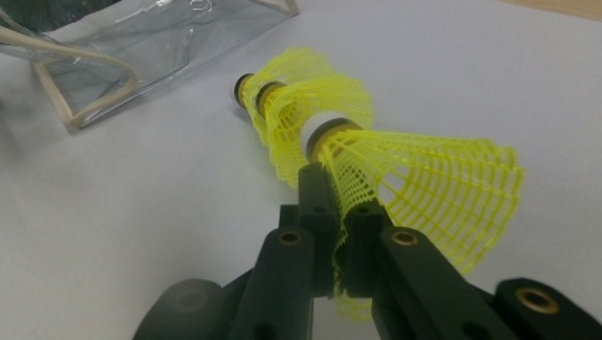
Which is further into the scene, the spot at pixel (266, 157) or the spot at pixel (173, 19)?
a. the spot at pixel (266, 157)
b. the spot at pixel (173, 19)
Answer:
b
What distance is there between the spot at pixel (535, 88) and the spot at pixel (159, 162)?
a. 0.26 m
b. 0.06 m
c. 0.53 m
d. 0.12 m
Answer:
a
As seen in the photo, which lies farther from the camera: the spot at pixel (535, 88) or the spot at pixel (293, 37)?
a. the spot at pixel (293, 37)
b. the spot at pixel (535, 88)
Answer:
a
Work out how far the spot at pixel (242, 92) is from the camera's viewpoint.
a. 0.15 m
b. 0.21 m
c. 0.10 m
Answer:
b
Estimate depth: the spot at pixel (159, 162).
a. 0.22 m
b. 0.53 m
c. 0.34 m
d. 0.14 m
Answer:
a
The spot at pixel (423, 41): more than 0.2 m from the lens or not?
a. Yes
b. No
Answer:
a
